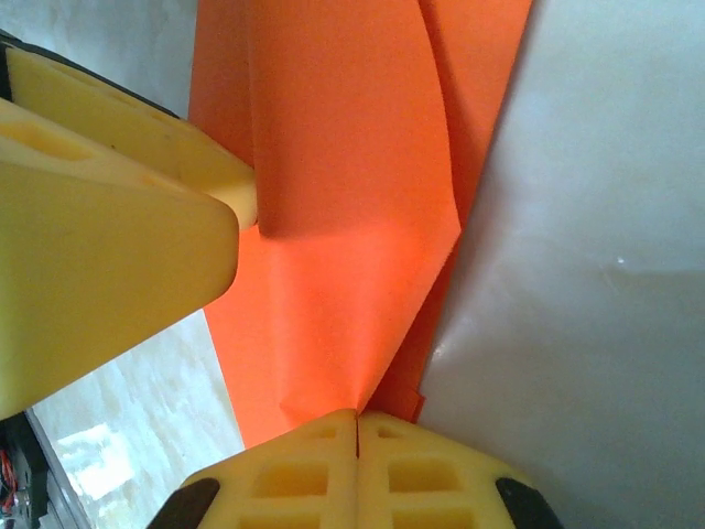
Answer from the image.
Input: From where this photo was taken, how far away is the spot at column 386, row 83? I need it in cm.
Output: About 7.7 cm
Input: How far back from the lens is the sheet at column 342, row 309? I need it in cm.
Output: About 9.1 cm
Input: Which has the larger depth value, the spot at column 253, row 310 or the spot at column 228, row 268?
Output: The spot at column 253, row 310
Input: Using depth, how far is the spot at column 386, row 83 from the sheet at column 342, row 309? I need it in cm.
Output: About 4.4 cm
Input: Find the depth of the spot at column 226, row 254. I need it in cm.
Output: About 7.2 cm
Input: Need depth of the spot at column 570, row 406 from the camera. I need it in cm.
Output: About 6.6 cm
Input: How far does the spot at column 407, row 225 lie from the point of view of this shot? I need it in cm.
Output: About 7.8 cm
